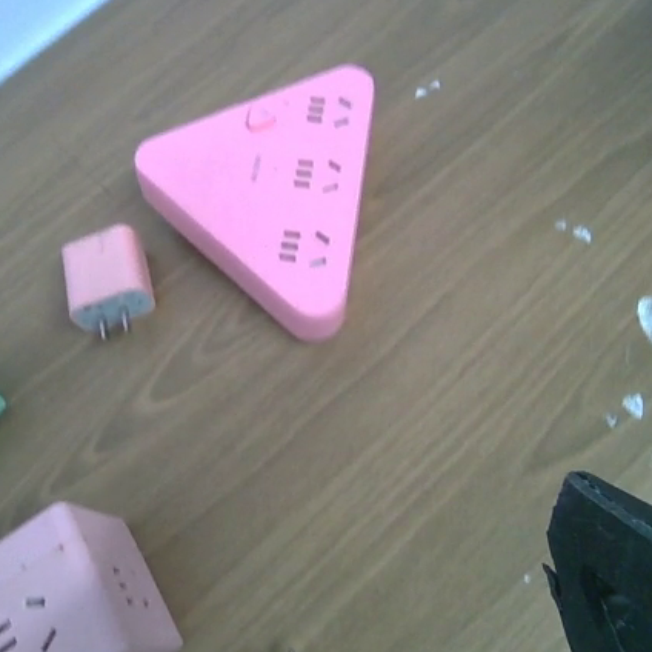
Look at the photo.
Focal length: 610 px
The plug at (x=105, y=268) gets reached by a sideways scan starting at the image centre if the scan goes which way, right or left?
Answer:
Left
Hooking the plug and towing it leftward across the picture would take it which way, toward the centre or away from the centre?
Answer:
Away from the centre
